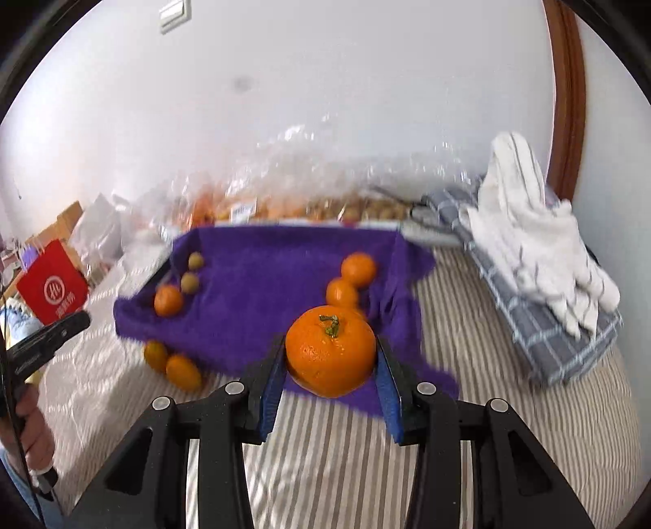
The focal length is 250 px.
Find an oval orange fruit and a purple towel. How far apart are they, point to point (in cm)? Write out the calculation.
Oval orange fruit: at (328, 344), depth: about 9.6 cm
Purple towel: at (261, 276), depth: about 31.4 cm
Difference across the image: about 9.2 cm
Depth difference = 31.4 - 9.6 = 21.8 cm
Total distance = sqrt(difference across the image^2 + depth difference^2) = sqrt(9.2^2 + 21.8^2) = 23.7 cm
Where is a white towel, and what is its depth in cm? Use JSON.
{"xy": [534, 245], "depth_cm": 19.7}
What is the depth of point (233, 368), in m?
0.20
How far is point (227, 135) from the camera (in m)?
0.42
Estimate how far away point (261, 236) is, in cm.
35.3
